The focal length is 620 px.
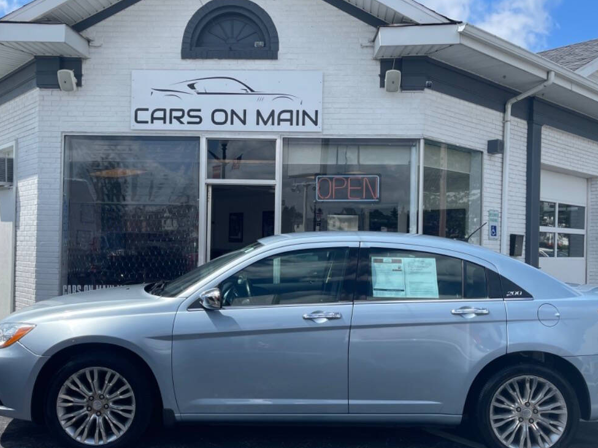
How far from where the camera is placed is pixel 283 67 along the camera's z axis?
8467 mm

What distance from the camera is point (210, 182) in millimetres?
8430

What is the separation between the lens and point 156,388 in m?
4.37

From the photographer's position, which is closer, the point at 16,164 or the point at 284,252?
the point at 284,252

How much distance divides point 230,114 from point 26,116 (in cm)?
307

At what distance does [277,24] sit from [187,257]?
3.40m

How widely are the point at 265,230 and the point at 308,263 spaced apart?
274 inches

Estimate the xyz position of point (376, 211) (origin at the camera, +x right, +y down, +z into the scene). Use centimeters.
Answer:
(106, -18, 852)

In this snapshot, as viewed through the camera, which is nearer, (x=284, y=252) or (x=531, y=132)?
(x=284, y=252)

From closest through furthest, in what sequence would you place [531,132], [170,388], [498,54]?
[170,388]
[498,54]
[531,132]

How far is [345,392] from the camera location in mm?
4310

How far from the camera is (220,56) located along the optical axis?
8422 mm

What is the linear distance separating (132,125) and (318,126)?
2.51m

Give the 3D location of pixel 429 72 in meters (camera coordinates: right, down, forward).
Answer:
(1.76, -2.05, 8.47)

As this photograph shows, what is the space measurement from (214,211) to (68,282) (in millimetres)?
6251

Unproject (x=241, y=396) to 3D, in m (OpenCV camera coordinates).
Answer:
(-0.40, 1.20, 4.30)

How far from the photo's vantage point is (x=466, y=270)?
4.60 meters

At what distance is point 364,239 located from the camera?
471 centimetres

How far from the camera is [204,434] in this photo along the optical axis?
485 centimetres

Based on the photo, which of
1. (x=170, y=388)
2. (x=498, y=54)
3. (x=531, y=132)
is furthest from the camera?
(x=531, y=132)

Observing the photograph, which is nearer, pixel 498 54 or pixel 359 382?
pixel 359 382

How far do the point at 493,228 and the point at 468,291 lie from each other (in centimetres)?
520

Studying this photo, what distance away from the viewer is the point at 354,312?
4376 mm
